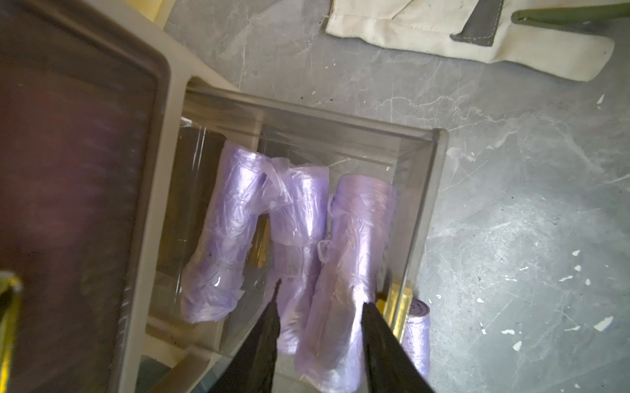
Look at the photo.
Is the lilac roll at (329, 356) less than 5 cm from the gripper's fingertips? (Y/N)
Y
